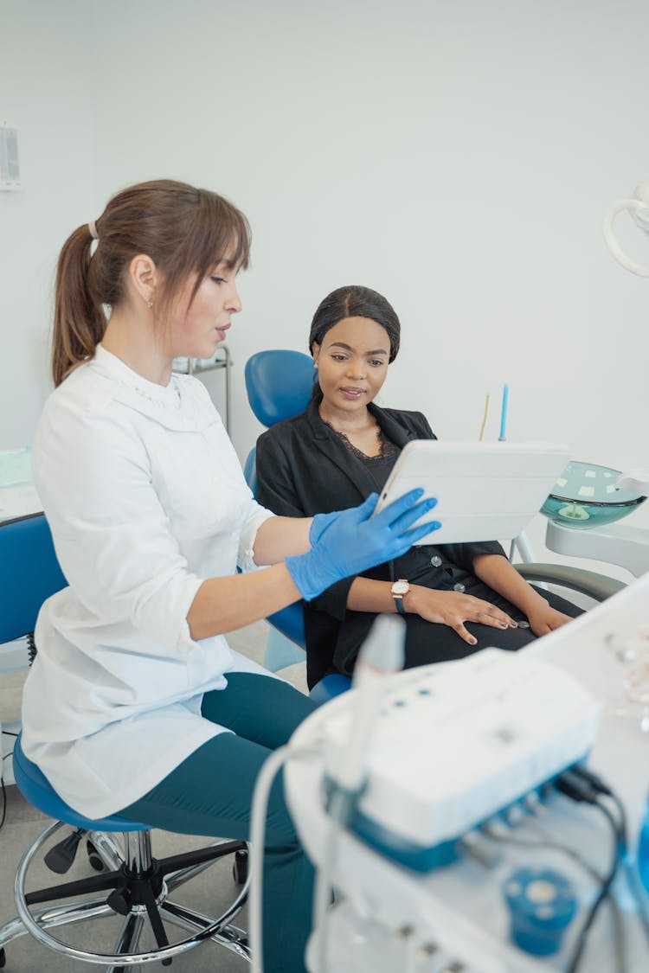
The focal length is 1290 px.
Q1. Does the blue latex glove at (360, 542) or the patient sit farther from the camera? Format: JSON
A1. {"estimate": "patient"}

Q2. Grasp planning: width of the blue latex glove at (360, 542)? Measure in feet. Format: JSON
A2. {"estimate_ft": 0.3}

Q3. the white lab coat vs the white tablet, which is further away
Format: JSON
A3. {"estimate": "white tablet"}

